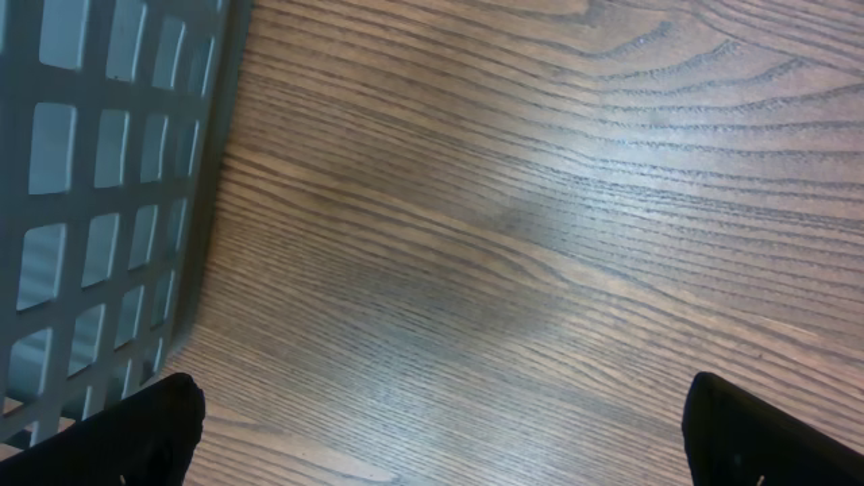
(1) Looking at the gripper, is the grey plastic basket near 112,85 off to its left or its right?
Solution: left
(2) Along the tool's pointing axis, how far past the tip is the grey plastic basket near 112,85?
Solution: 3.0 inches
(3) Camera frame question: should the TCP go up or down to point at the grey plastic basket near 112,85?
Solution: up
